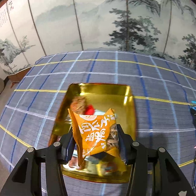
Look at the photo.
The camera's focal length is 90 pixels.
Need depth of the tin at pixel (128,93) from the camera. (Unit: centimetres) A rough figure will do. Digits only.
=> 25
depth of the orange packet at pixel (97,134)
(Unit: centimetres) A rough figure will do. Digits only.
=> 9
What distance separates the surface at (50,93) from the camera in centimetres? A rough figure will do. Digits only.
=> 32
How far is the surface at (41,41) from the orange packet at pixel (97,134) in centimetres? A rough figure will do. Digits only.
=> 125
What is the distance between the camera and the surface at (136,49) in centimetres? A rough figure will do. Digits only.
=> 85
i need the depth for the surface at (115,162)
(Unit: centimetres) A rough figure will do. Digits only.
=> 15
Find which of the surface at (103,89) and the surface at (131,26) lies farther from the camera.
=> surface at (131,26)
